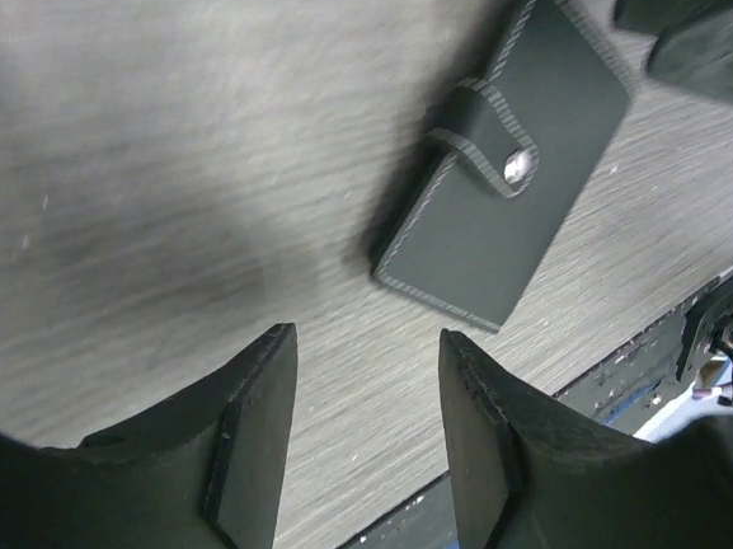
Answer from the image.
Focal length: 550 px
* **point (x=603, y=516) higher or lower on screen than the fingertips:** Lower
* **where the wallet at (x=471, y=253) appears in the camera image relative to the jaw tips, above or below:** Above
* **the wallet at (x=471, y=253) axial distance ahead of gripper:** 39 mm
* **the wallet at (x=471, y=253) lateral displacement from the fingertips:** Right: 36 mm
